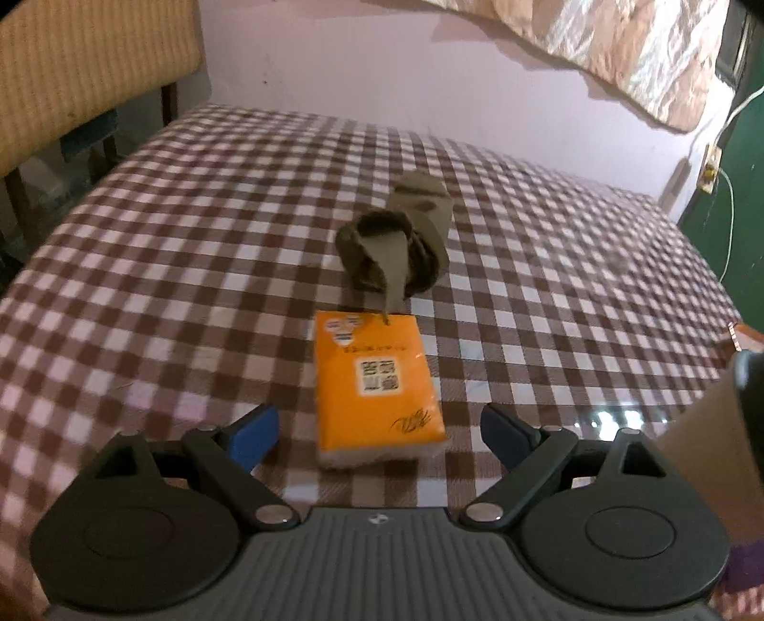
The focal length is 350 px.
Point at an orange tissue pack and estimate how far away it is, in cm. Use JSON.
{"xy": [375, 393], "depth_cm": 13.1}
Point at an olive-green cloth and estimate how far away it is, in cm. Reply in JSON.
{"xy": [391, 251], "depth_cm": 15.5}
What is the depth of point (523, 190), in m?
0.332
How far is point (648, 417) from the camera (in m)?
0.169
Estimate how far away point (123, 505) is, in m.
0.050
